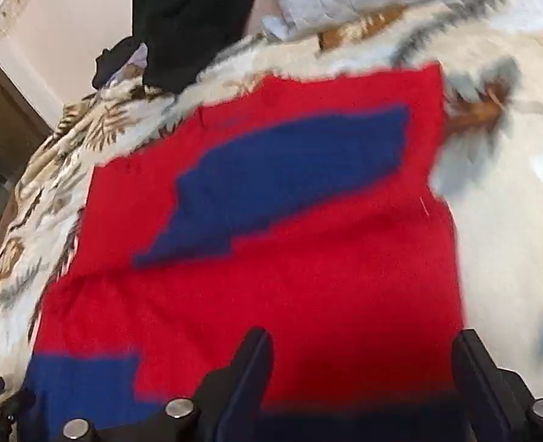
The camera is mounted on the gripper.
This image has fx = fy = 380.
Q1. Guess how far pixel (177,184) is from the lens. Round it.
A1. Approximately 0.33 metres.

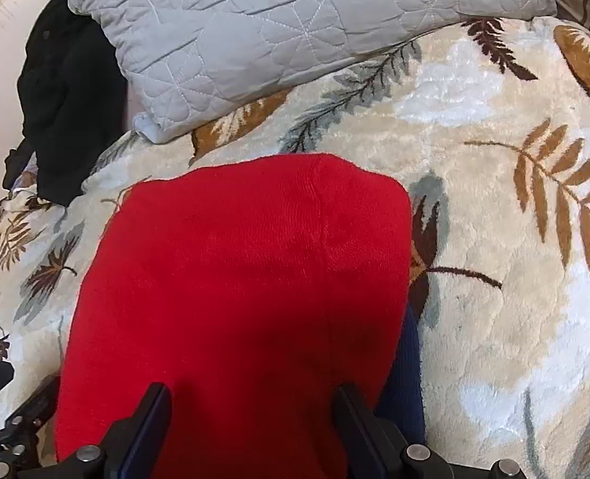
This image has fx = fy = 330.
Q2. Guess how far pixel (505,251) is from the lens. Round it.
A2. Approximately 0.15 metres.

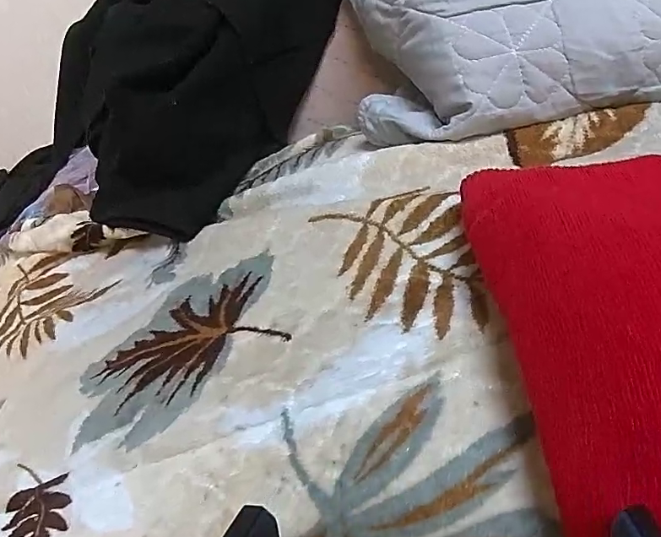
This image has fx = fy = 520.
Q3. Guess how far pixel (551,414) is from the lens. Round it.
A3. Approximately 0.14 metres.

